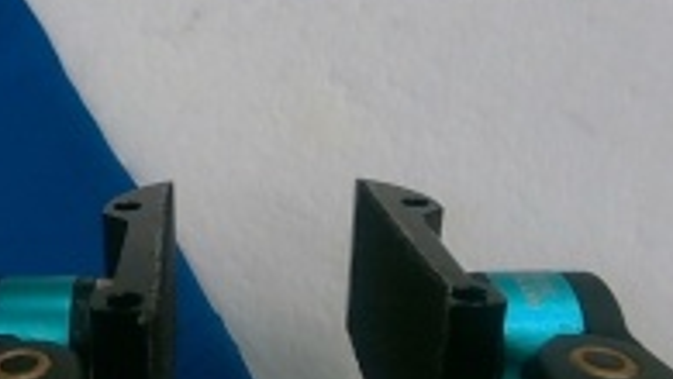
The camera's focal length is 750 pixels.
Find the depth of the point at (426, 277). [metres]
roughly 0.084 metres
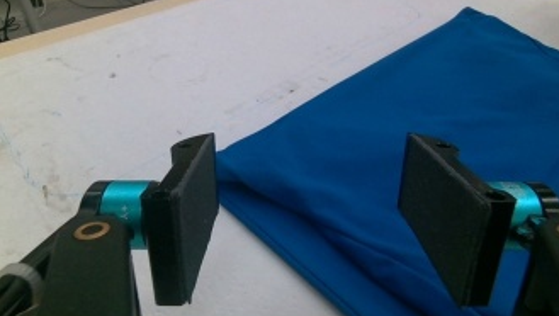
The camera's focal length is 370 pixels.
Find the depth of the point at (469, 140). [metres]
roughly 0.251 metres
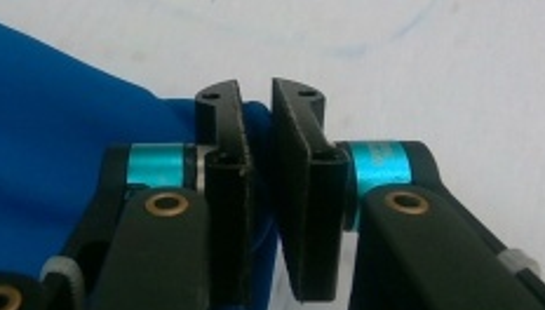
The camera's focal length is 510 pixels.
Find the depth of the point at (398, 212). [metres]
roughly 0.073 metres
